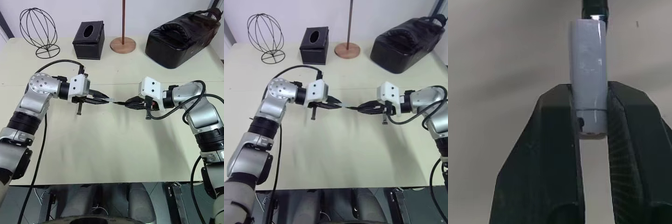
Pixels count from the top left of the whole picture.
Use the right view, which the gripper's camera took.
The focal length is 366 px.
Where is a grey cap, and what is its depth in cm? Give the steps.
Location: (589, 75)
Edge pixels: (586, 18), (590, 138)
Size in the image = sqrt((590 - 586)**2 + (138 - 18)**2) = 120 px
Physical size ~ 3.2 cm
Distance = focal length * physical size / size in the image = 366 * 3.2 / 120 = 9.8 cm
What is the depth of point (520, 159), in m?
0.07
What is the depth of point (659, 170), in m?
0.06
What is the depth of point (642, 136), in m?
0.07
